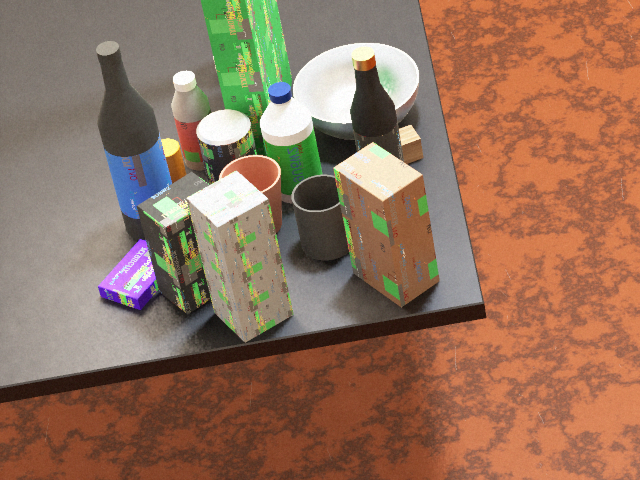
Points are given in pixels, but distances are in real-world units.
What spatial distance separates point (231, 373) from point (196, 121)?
825 millimetres

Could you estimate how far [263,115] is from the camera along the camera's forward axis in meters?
3.22

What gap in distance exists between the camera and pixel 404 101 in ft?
10.83

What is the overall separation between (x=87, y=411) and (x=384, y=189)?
3.873 feet

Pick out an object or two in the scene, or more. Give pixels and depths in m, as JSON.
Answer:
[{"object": "box", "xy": [131, 279], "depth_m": 3.183}]

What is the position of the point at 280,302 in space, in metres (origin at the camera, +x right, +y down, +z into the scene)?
(-0.051, 0.080, 3.090)

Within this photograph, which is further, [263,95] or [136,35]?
[136,35]

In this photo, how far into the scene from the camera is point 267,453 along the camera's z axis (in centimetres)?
388.5

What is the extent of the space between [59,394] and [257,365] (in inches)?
13.27

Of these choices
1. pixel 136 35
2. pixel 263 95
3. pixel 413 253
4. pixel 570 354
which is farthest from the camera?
pixel 570 354

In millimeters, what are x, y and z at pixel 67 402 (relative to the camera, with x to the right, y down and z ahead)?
(-422, 272, 4041)

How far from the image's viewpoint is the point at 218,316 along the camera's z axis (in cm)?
313.3

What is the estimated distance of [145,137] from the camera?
315.8 centimetres

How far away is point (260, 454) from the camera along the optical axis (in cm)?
388.6

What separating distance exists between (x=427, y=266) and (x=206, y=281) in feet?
0.95

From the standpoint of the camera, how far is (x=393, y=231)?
301.5 cm

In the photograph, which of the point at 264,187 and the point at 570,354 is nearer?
the point at 264,187

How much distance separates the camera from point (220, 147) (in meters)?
3.23
